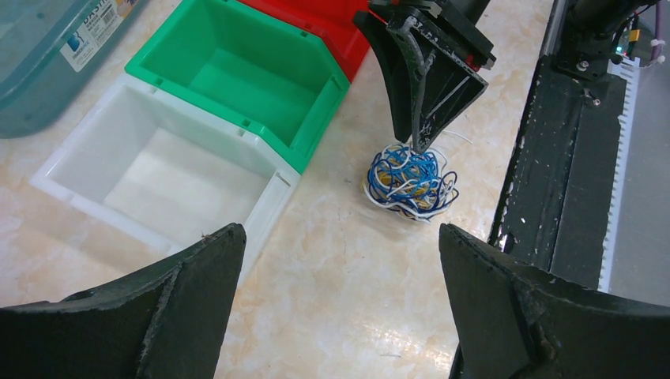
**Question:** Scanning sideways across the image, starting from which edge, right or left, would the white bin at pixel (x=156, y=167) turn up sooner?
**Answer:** Left

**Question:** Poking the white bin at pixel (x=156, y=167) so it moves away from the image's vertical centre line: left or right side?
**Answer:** Right

